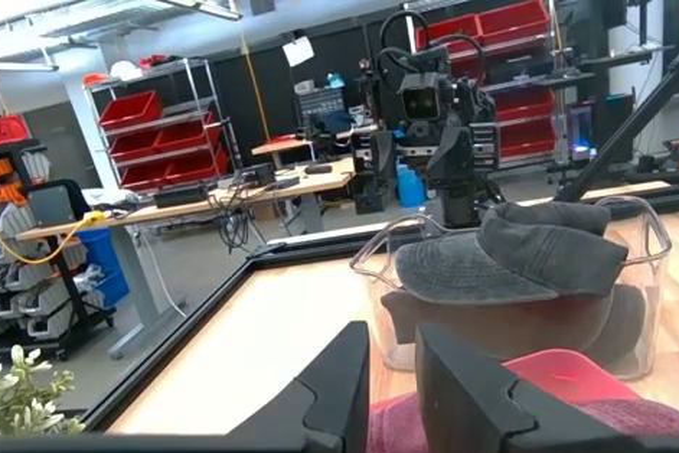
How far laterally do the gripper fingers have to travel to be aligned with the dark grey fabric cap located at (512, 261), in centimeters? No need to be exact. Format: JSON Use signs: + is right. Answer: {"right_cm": 12}
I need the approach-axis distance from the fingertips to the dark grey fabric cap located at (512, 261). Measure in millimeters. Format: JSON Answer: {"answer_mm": 252}
